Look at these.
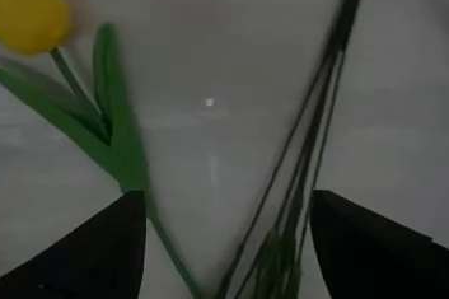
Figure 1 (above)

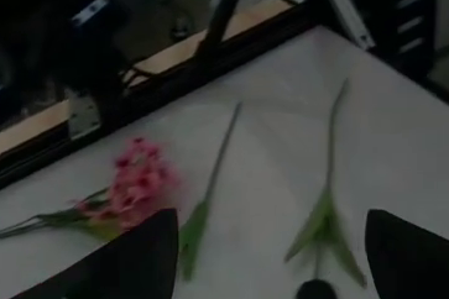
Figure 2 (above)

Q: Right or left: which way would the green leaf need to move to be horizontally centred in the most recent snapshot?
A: left
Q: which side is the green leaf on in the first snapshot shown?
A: left
